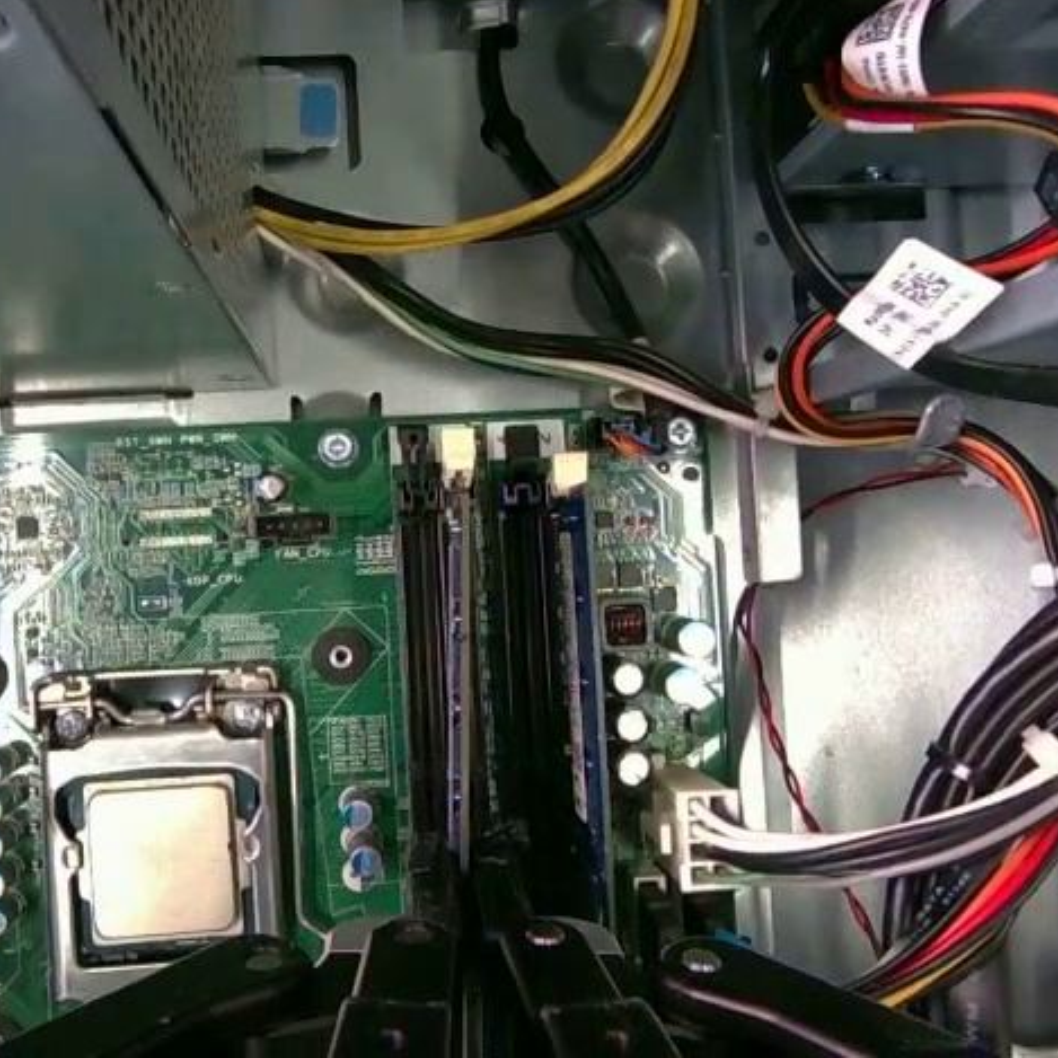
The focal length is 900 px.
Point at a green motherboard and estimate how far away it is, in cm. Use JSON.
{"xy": [5, 673], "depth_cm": 18.3}
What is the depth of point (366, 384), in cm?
19.8
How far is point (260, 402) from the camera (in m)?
0.20
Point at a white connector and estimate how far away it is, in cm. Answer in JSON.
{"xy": [682, 788], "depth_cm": 16.8}
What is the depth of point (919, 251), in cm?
11.1
